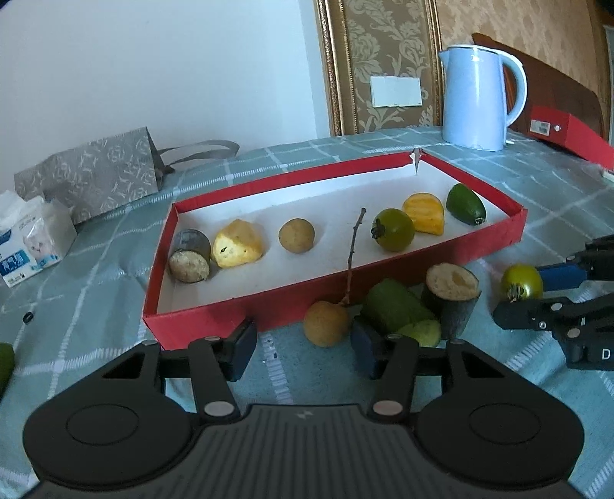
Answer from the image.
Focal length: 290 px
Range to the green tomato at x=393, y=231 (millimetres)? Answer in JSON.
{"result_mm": 216}
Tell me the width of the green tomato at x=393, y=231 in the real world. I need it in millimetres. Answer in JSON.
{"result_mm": 35}
